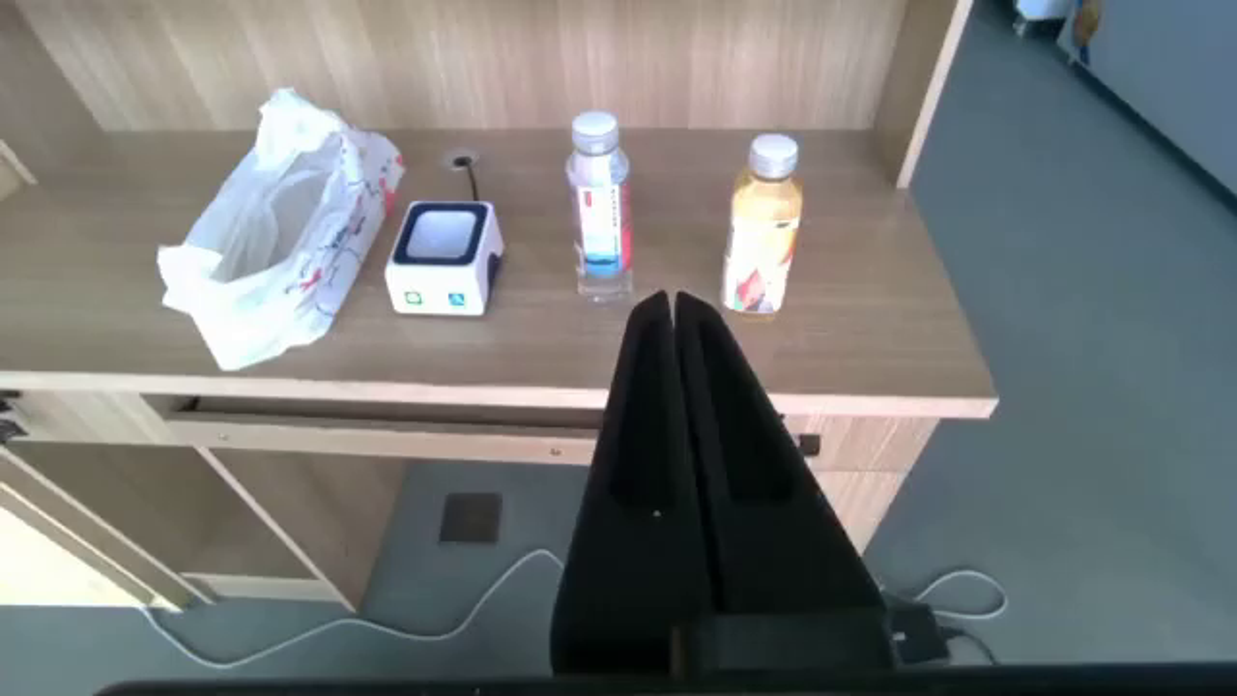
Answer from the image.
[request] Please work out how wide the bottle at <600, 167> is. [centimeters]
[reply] 4.9 cm wide.
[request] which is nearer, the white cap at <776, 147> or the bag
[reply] Pretty sure it's the white cap.
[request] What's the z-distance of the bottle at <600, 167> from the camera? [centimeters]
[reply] Its depth is about 53.6 cm.
